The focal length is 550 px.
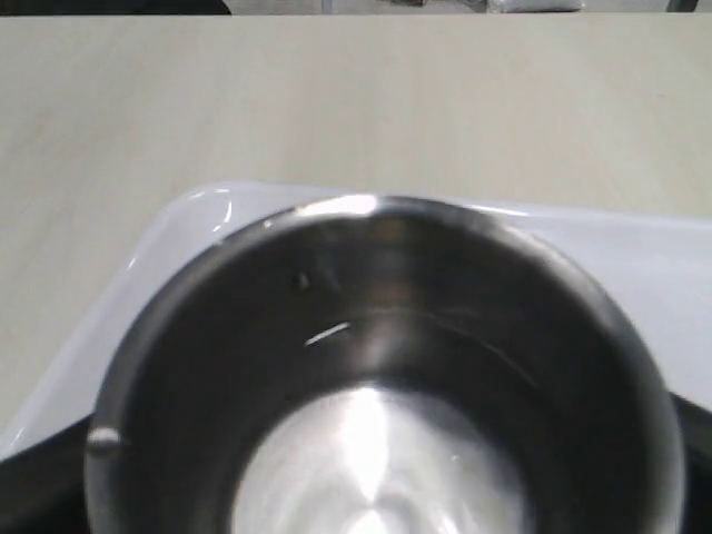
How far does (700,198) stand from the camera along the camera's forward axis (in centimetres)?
24.6

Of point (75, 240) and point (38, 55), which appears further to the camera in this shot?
point (38, 55)

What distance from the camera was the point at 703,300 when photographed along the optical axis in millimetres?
199

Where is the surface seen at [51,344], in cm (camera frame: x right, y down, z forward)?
(-10.1, 3.3, 18.4)

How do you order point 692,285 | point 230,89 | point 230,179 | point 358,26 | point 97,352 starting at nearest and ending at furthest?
point 97,352 < point 692,285 < point 230,179 < point 230,89 < point 358,26

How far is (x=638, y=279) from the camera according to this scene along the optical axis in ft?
0.676

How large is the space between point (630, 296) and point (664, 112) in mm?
153

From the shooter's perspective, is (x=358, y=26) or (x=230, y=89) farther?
(x=358, y=26)

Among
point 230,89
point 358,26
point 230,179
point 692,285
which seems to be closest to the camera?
point 692,285

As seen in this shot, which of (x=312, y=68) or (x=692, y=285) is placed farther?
(x=312, y=68)

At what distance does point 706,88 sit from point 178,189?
30.4 centimetres

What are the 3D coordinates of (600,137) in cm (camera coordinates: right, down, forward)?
(12.5, -5.5, 28.2)

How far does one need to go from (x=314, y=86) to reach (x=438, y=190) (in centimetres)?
11.8

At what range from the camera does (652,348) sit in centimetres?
18.4

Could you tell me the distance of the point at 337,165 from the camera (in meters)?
0.263

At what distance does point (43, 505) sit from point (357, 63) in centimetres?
31.8

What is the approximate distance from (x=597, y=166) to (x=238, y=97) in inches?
7.61

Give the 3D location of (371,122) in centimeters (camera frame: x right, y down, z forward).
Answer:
(0.8, -6.5, 29.1)

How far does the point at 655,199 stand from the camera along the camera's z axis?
24.5cm

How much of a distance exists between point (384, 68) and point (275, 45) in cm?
7.8

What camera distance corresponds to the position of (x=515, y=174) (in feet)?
0.847

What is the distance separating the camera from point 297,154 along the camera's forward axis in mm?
270

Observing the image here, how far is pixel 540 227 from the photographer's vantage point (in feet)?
0.721
